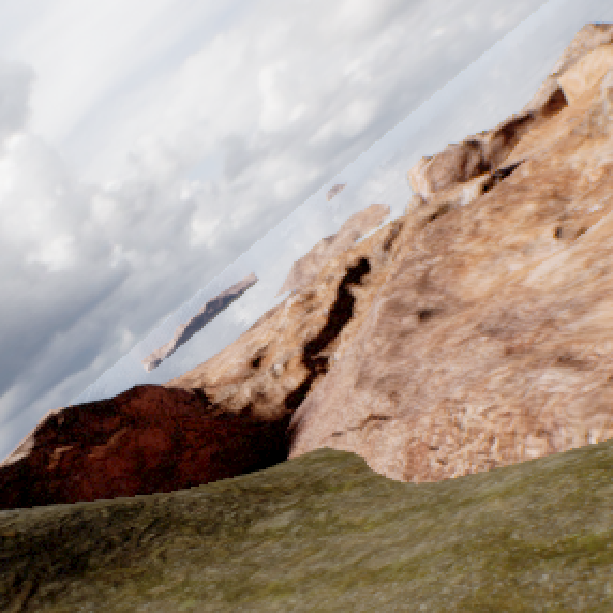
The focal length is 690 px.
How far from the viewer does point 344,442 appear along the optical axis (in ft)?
80.6

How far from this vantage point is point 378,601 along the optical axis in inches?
375

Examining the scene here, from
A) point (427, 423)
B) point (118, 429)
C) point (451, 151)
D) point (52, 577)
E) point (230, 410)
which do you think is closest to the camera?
point (52, 577)

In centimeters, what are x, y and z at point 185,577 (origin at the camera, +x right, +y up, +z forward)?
(-279, -638, 1514)

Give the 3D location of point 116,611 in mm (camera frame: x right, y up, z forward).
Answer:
(-4185, -6860, 14045)

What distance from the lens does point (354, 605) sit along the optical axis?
9754mm

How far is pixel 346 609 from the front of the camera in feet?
31.9

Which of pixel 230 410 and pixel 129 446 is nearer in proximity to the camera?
pixel 129 446

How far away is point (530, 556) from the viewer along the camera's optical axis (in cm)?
921

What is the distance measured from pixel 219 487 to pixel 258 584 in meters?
8.85

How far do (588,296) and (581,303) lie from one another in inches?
14.9

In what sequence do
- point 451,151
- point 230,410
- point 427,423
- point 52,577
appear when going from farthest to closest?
point 451,151, point 230,410, point 427,423, point 52,577

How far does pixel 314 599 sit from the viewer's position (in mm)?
10967

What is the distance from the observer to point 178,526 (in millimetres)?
18425

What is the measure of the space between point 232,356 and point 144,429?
25.1m

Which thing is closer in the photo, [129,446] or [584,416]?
[584,416]

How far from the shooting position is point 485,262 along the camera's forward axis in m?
33.5

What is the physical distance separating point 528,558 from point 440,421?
28.9 feet

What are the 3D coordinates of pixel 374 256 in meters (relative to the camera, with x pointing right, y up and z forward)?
(4.86, 3.50, 59.57)

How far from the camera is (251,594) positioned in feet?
41.9

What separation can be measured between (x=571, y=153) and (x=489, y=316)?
20.8 metres

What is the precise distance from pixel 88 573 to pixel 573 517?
1144 centimetres
